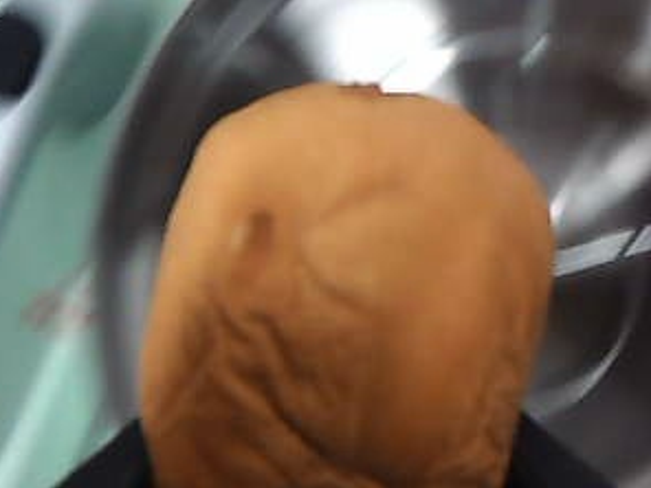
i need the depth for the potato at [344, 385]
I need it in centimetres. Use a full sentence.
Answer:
The potato at [344, 385] appears at a camera distance of 9.6 centimetres.
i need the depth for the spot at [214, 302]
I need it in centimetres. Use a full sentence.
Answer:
The spot at [214, 302] appears at a camera distance of 10.1 centimetres.
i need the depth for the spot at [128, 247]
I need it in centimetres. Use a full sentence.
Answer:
The spot at [128, 247] appears at a camera distance of 18.2 centimetres.
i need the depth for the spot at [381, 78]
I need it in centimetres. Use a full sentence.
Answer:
The spot at [381, 78] appears at a camera distance of 20.5 centimetres.
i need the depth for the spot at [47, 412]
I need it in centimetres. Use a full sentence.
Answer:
The spot at [47, 412] appears at a camera distance of 24.8 centimetres.
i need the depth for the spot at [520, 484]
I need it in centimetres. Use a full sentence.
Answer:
The spot at [520, 484] appears at a camera distance of 10.3 centimetres.
